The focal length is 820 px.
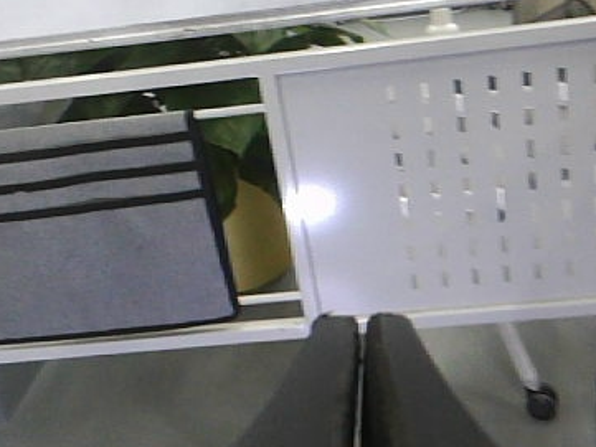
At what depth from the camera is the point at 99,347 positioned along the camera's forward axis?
113.7 cm

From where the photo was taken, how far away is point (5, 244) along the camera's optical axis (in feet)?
3.553

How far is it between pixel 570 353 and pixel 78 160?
3.444ft

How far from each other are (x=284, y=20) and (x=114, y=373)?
1128 mm

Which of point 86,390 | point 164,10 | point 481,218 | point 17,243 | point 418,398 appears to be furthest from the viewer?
point 86,390

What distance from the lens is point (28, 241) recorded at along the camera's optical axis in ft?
3.530

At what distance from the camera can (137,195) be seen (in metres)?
1.025

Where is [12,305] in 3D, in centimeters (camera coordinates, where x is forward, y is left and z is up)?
(113.1, 37.5, -10.8)

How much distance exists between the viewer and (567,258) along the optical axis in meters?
1.019

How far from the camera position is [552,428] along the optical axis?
56.56 inches

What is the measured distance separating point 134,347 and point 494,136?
0.553m

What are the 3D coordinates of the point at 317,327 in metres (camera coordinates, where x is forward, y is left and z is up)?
(0.112, -0.003, -0.014)

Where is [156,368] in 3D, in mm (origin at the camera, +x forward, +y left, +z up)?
(1807, 301, -309)

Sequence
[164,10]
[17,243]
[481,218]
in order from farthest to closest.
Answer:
[17,243] → [481,218] → [164,10]

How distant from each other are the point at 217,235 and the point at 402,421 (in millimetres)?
963

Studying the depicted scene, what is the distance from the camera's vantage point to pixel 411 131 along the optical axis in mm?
961

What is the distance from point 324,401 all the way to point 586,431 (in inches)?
57.16

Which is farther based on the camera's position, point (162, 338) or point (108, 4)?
point (162, 338)

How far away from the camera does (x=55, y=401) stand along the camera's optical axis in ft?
5.793

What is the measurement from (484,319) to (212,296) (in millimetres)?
356

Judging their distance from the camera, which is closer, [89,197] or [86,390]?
[89,197]

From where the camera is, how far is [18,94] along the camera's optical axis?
0.979m
